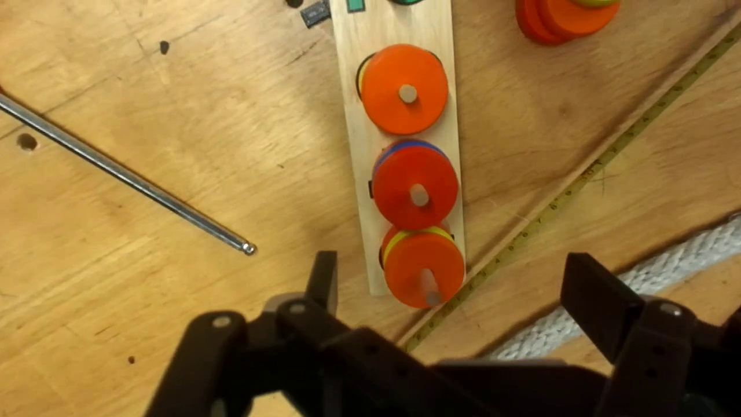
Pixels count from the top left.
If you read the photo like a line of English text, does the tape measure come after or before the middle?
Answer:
after
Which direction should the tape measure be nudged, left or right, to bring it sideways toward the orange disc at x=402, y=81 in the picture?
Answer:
left
